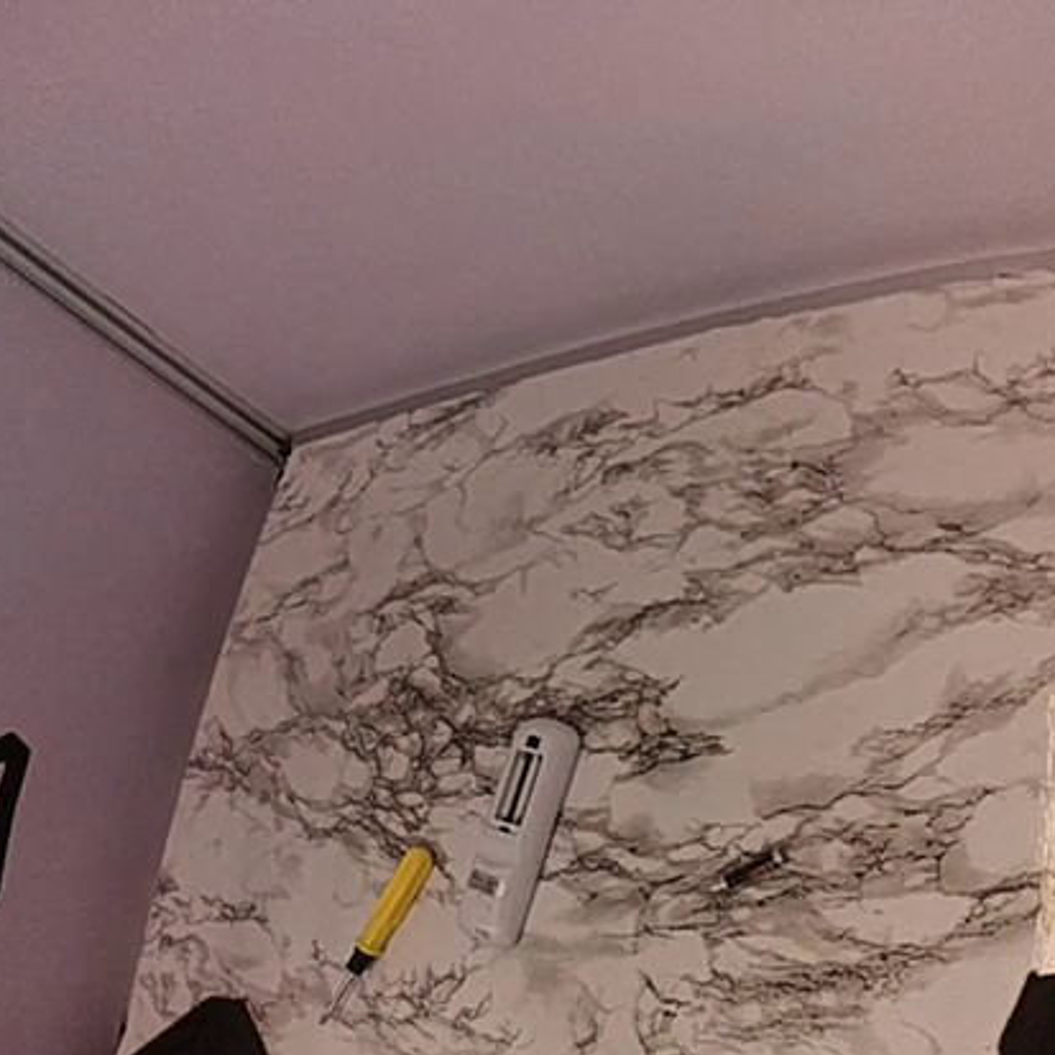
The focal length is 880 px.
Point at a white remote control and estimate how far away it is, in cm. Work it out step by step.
Position in the image: (504, 869)
Edge pixels: (482, 942), (553, 721)
Size in the image = √((553 - 482)² + (942 - 721)²) = 232 px
Real size ≈ 14.2 cm
Depth = focal length × real size / size in the image = 880 × 14.2 / 232 = 53.9 cm
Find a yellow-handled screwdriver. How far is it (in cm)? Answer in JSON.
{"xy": [415, 869], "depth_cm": 55.1}
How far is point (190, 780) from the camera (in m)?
0.749
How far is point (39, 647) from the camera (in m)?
0.705
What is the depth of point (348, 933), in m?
0.569
